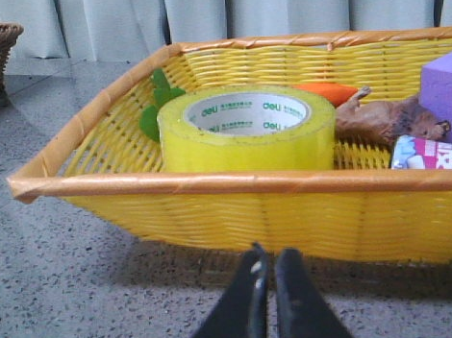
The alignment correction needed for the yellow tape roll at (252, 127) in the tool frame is 0.7 cm left and 3.1 cm down.
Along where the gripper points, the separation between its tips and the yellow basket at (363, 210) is 8.1 cm.
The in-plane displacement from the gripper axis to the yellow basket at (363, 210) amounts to 4.2 cm right and 2.2 cm down.
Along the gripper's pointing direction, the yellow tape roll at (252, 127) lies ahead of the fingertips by 23.3 cm.
